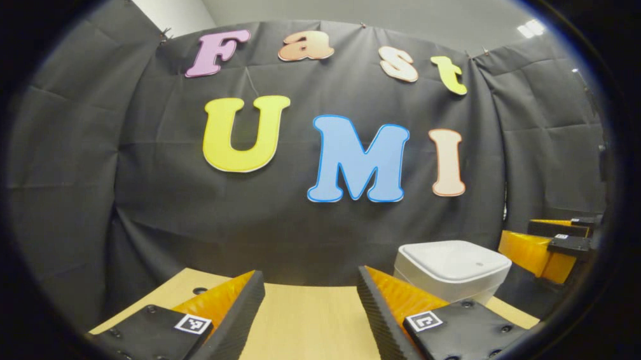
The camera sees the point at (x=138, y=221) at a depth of 495 mm.
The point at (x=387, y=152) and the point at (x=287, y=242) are 400 mm apart.
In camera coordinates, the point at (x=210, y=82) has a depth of 527 mm.
